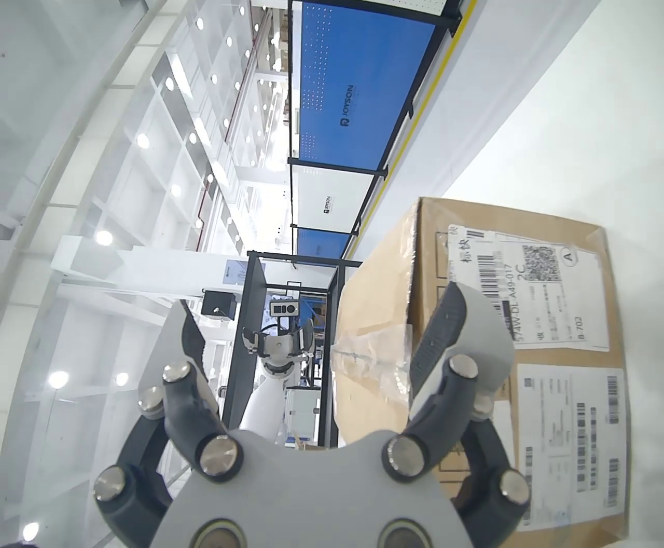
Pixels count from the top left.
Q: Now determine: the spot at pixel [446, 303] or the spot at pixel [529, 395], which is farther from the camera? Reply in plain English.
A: The spot at pixel [529, 395].
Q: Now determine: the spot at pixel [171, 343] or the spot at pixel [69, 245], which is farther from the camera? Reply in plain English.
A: The spot at pixel [69, 245].
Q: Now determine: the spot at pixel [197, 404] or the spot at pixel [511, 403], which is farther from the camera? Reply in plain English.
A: The spot at pixel [511, 403].
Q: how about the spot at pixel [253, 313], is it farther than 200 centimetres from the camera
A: No
